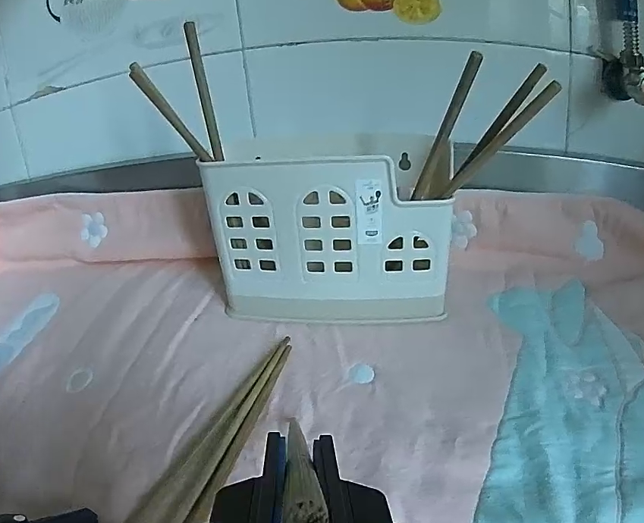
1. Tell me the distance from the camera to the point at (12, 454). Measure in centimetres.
26.5 cm
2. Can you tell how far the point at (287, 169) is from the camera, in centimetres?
33.2 cm
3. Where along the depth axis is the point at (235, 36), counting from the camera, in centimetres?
43.7 cm
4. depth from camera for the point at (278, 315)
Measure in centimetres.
39.5 cm
